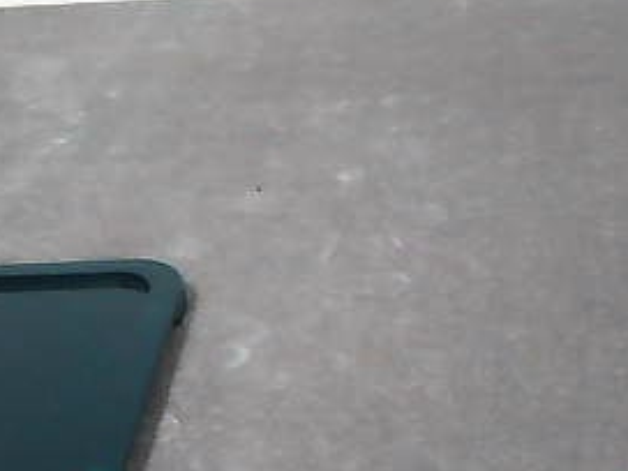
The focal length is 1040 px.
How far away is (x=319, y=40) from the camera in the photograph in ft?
2.035

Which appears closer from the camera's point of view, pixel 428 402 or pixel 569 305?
pixel 428 402

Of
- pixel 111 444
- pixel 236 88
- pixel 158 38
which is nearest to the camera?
pixel 111 444

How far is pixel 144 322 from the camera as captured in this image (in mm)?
365

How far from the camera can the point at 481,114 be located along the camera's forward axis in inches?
20.26

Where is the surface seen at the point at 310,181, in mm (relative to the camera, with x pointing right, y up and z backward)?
(-2, 24, -465)

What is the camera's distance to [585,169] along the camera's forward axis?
1.494 feet

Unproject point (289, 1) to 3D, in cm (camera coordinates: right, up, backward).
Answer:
(-1.6, 15.2, -69.0)

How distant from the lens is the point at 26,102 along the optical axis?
57.0 centimetres

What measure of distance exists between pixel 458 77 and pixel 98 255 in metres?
0.231

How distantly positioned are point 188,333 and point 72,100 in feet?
0.805

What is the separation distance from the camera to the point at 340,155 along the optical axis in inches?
19.17

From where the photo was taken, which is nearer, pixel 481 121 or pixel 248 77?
pixel 481 121

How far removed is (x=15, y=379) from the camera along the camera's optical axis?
34.3 cm

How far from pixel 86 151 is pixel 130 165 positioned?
31 millimetres

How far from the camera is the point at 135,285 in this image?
1.276 ft

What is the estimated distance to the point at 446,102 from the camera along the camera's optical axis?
0.529 metres

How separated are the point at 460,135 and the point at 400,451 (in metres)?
0.222

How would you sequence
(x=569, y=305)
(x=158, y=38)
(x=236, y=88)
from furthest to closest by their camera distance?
(x=158, y=38)
(x=236, y=88)
(x=569, y=305)

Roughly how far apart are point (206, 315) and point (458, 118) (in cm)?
19.2

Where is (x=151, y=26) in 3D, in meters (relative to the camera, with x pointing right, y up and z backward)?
(-0.104, 0.133, -0.669)

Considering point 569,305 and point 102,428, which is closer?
point 102,428

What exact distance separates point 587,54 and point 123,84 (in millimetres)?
252
